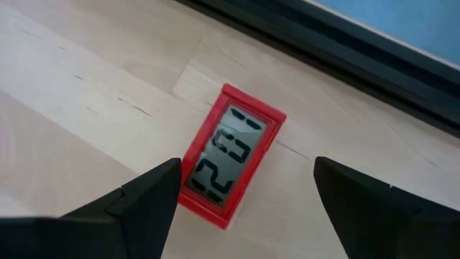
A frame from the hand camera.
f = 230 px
Say whether the arm needs to shift left or right to align with the black frame rail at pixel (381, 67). Use a full sentence.
To center on the black frame rail, the arm must translate right.
Does the small grey display appear on the right-hand side relative to the gripper?
No
Describe the move, relative to the hand, that would put the fingertips at the small red clock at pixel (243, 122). (Unit: cm) Use a full sentence.
Relative to the jaws and in their own frame, the small red clock is 0.4 centimeters to the left, 1.8 centimeters up and 1.5 centimeters forward.
how far forward along the gripper's axis is the small grey display relative to the finger tips
(Unit: cm) Use a full sentence.
The along-axis distance from the fingertips to the small grey display works out to 0.8 centimeters.
How far ahead of your fingertips is the black frame rail, counting only the way the gripper faces? (Unit: cm) Use a full sentence.
The approach-axis offset between the TCP and the black frame rail is 2.6 centimeters.
